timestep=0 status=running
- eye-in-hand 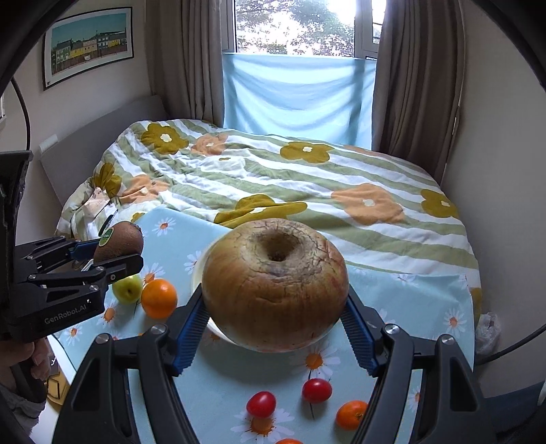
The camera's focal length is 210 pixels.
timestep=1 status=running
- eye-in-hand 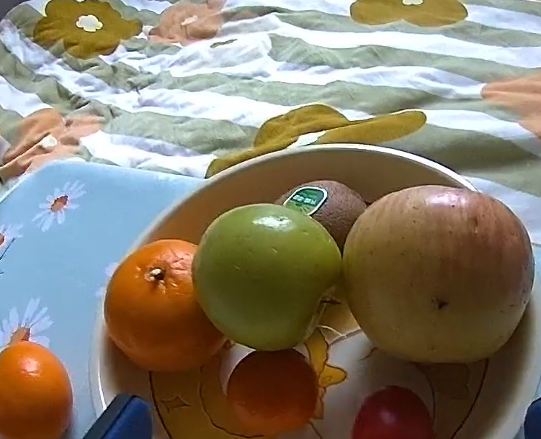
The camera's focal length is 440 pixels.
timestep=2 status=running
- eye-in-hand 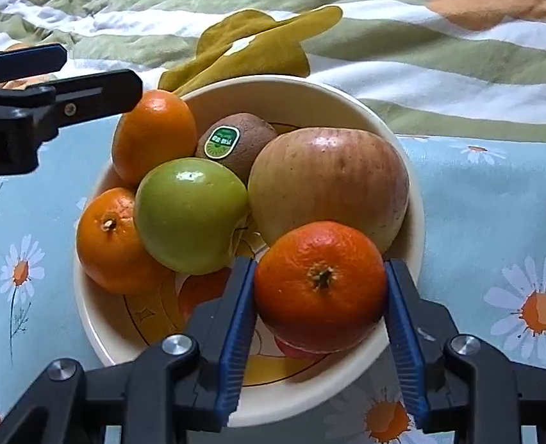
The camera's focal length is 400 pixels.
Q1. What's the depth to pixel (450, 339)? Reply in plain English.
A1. Somewhere near 3.0 inches.

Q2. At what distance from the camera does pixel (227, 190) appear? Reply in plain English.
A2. Estimated at 6.7 inches.

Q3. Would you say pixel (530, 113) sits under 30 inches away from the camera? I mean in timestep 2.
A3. yes

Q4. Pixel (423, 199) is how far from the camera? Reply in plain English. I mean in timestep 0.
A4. It's roughly 29.4 inches from the lens.

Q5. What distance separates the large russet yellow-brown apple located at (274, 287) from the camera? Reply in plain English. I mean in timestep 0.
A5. I'd say 2.9 inches.

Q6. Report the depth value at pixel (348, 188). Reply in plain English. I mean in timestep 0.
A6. About 31.2 inches.

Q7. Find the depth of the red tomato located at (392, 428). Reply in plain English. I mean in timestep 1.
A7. 5.3 inches.

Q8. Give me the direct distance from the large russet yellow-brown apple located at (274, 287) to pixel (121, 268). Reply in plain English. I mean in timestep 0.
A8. ~5.2 inches

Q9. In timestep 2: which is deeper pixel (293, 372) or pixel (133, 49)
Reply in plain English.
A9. The farther one is pixel (133, 49).

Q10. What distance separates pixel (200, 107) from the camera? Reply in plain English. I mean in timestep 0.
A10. About 51.1 inches from the camera.

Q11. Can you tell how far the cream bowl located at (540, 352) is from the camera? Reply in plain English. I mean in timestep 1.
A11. Close to 5.2 inches.

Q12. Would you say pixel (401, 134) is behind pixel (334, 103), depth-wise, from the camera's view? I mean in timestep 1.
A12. no

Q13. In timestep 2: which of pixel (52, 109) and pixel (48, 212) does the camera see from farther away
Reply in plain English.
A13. Pixel (48, 212), I'd say.

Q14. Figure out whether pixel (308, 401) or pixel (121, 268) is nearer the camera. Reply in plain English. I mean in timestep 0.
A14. pixel (121, 268)

